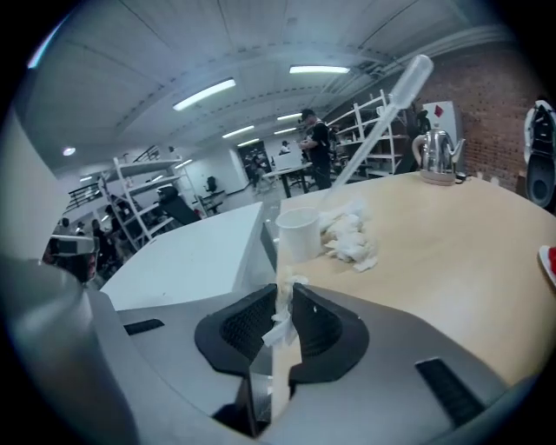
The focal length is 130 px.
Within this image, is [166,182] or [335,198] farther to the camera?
[166,182]

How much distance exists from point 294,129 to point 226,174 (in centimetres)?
373.0

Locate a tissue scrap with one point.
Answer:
(280, 328)

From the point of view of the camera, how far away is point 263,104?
3.395 meters

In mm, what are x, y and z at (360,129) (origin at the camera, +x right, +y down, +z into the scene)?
(1953, -2363, 2671)

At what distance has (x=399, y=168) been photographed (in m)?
0.788

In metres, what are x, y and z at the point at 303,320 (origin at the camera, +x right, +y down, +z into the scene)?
(0.014, 0.074, 0.084)

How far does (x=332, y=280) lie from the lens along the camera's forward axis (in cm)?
17.0

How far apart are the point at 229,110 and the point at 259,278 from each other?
14.701 ft

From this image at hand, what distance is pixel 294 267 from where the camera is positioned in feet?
0.697

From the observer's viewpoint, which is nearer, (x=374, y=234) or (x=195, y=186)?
(x=374, y=234)

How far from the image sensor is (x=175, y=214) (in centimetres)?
113.2

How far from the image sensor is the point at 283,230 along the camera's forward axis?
0.654 ft

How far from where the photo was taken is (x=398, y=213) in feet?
0.827

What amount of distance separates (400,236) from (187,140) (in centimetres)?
597.5

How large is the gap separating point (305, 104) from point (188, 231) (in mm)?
5809

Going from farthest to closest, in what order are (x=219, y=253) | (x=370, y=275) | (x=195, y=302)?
1. (x=219, y=253)
2. (x=195, y=302)
3. (x=370, y=275)

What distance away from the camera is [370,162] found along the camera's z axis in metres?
3.111
